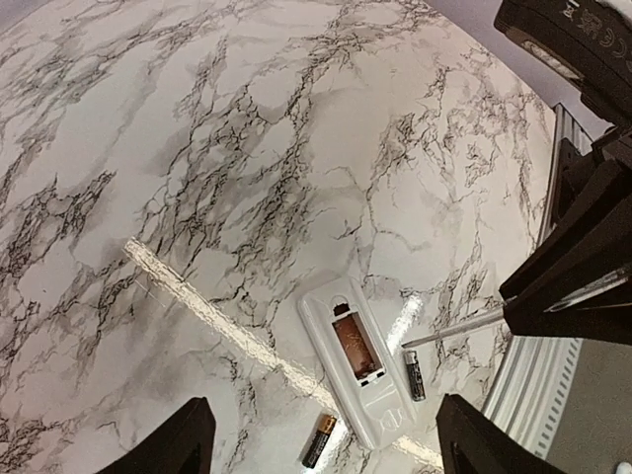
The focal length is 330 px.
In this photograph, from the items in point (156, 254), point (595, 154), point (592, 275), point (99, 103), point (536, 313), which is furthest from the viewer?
point (595, 154)

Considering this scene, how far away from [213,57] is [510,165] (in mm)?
372

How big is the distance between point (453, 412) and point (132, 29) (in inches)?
17.01

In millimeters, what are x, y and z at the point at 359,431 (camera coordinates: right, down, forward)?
(27, 135, 213)

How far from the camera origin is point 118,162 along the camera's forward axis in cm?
23.6

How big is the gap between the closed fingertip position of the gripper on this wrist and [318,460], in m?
0.159

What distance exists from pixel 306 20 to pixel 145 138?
0.252 meters

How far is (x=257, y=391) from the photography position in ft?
0.711

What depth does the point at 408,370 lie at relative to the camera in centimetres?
24.8

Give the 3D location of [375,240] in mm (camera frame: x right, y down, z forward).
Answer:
(45, -3, 280)

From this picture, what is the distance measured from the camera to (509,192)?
35.5 centimetres

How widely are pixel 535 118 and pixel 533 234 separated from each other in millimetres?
230

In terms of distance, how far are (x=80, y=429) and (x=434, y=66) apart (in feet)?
1.781

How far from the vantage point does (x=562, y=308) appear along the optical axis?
113mm

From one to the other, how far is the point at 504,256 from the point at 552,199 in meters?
0.156

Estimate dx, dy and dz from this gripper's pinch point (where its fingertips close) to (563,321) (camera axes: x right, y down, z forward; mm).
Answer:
(98, -21, 17)

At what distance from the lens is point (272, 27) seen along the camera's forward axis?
333 millimetres

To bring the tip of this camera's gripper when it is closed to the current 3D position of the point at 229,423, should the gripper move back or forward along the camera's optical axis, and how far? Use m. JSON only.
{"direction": "forward", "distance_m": 0.111}

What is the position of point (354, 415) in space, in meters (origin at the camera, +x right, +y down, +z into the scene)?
(0.023, 0.122, 0.215)

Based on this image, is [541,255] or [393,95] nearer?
[541,255]

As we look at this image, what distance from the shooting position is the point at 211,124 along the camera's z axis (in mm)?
270

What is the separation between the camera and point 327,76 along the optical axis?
1.072ft

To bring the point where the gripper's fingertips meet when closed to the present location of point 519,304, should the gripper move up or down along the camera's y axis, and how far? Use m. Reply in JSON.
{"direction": "up", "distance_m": 0.029}

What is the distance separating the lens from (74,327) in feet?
0.624

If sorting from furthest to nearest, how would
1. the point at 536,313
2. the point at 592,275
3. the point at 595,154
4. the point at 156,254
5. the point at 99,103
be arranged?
the point at 595,154, the point at 99,103, the point at 156,254, the point at 536,313, the point at 592,275

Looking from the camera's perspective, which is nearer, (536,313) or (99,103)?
(536,313)

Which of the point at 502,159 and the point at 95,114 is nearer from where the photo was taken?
the point at 95,114
